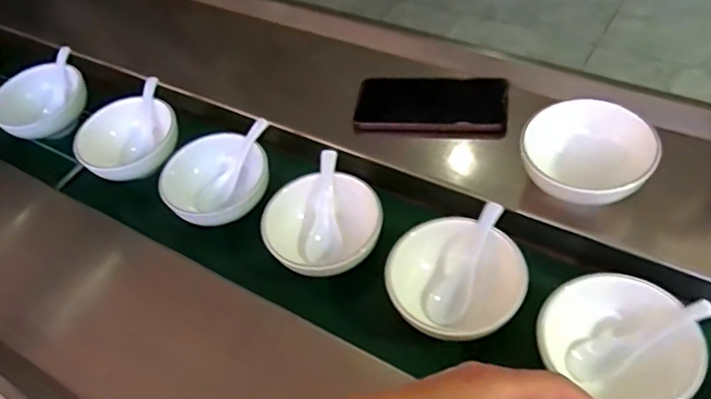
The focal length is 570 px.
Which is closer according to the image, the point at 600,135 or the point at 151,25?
the point at 600,135

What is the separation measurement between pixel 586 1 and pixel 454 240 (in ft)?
6.395

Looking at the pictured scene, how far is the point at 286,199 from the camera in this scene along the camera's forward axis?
579mm

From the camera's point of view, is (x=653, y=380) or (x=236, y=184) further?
(x=236, y=184)

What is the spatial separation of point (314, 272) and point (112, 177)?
289mm

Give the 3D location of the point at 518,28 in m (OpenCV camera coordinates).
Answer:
(0.590, -0.614, 2.146)

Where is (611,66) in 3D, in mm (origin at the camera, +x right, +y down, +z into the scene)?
(858, -438, 1970)

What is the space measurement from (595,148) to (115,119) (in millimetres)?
547

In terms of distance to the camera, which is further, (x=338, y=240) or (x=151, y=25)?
(x=151, y=25)

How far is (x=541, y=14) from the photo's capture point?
216.4 centimetres

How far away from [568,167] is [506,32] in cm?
172.0

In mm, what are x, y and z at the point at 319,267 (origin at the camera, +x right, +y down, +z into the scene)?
(-34, 65, 527)

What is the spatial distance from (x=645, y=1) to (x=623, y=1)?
74 mm

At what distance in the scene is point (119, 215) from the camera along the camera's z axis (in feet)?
2.478

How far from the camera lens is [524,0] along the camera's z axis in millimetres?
2222

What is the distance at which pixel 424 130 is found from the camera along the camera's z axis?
62.0cm

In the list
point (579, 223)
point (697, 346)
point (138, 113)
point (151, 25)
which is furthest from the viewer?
point (151, 25)

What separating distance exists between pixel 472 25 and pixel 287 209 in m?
1.777

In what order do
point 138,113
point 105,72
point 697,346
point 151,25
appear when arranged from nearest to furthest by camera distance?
point 697,346 → point 138,113 → point 105,72 → point 151,25

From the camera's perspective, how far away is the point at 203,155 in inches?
25.41

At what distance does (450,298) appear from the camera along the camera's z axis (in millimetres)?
509

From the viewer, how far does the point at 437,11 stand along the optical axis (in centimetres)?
221.5

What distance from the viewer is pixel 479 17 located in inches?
86.28
